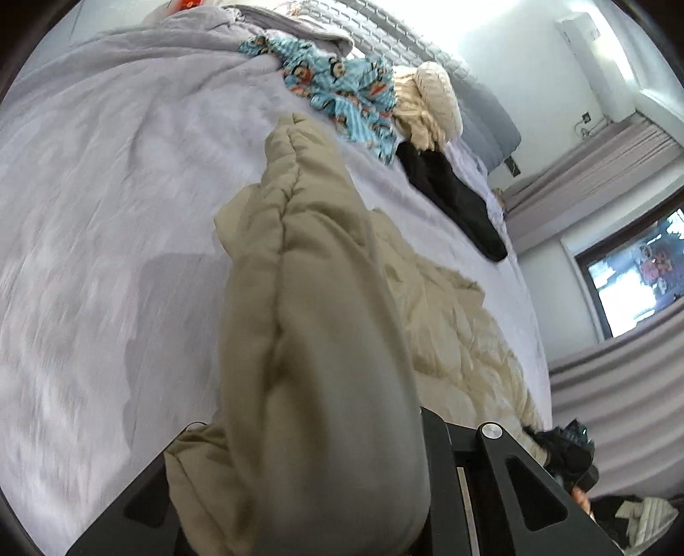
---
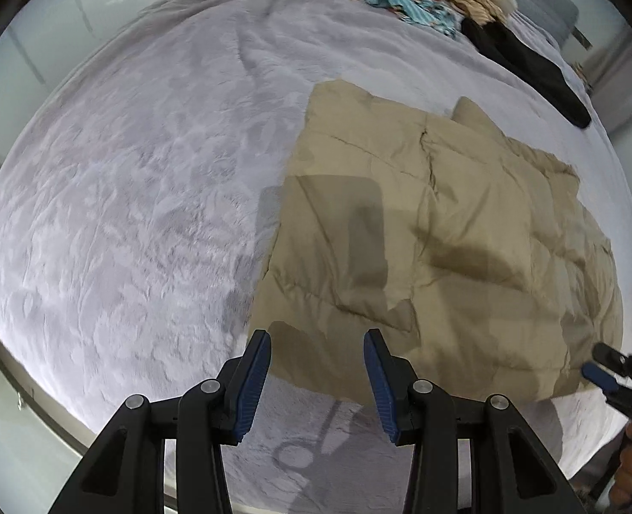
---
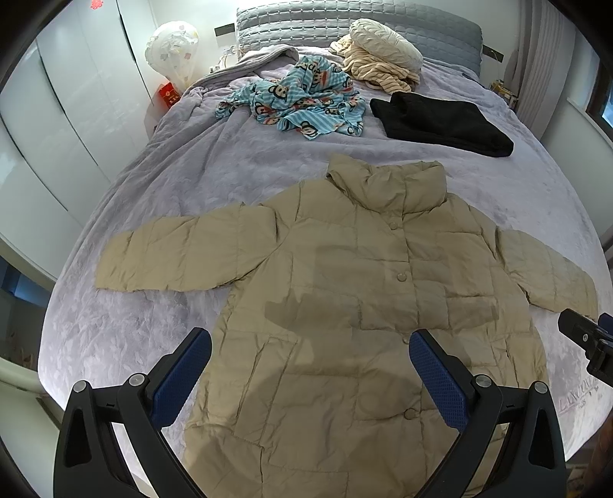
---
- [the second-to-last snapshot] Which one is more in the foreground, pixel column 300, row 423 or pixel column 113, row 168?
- Pixel column 300, row 423
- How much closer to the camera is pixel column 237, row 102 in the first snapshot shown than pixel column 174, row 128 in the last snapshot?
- 12.8 inches
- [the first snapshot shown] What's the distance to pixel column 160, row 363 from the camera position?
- 5.6 inches
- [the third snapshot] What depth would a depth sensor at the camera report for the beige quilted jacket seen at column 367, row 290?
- 13.1 inches
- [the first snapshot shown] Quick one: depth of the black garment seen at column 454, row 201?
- 26.0 inches
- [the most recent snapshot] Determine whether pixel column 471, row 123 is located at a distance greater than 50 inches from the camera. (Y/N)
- N
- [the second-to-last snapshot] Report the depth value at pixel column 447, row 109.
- 12.2 inches
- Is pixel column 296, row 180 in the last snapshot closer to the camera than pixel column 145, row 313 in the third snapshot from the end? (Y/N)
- N
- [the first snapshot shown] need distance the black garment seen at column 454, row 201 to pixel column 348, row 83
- 16.7 inches
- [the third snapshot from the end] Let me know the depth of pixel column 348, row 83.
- 19.0 inches
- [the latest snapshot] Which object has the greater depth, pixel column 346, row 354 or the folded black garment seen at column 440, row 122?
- The folded black garment seen at column 440, row 122
